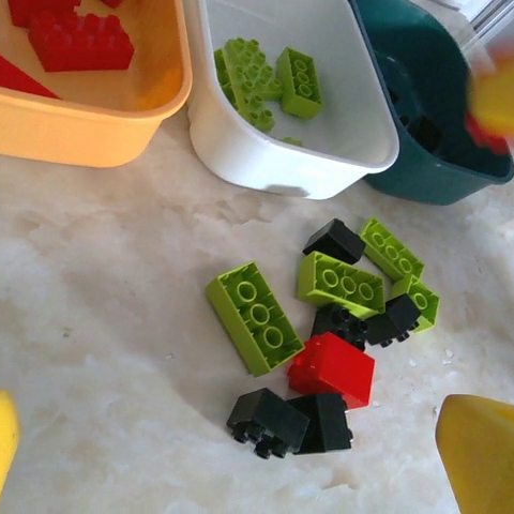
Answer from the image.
end effector centering move for the white tray seen at (x=351, y=138) (m)	right 0.108, then up 0.007
the red lego seen at (x=71, y=42) left or right of hand	left
axial distance tip to the long lime brick seen at (x=251, y=315) (m)	0.144
the white tray seen at (x=351, y=138) depth along approach from the jaw tips (m)	0.307
jaw tips to the red lego seen at (x=71, y=42) forward along the gripper's axis (m)	0.246
the long lime brick seen at (x=251, y=315) left-right offset relative to the gripper (m)	right 0.014
